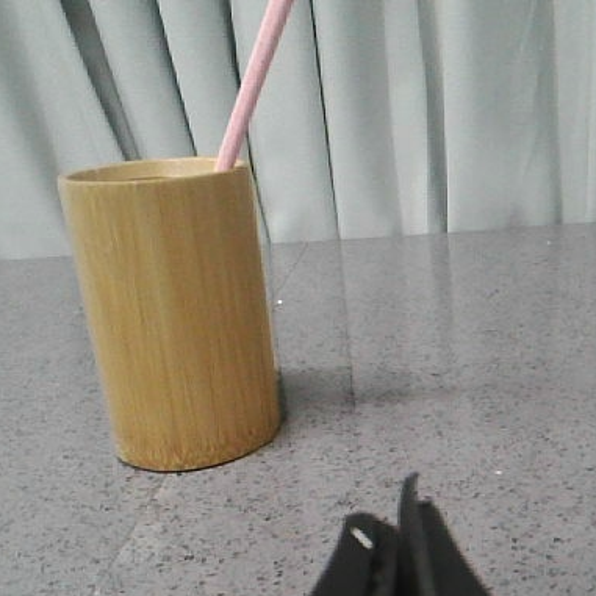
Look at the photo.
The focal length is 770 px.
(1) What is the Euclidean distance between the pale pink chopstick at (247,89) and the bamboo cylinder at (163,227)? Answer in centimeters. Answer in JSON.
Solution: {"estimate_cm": 6.5}
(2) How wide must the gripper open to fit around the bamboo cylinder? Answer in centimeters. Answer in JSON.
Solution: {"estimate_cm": 7.8}
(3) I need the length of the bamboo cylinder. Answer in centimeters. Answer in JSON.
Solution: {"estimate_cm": 15.0}
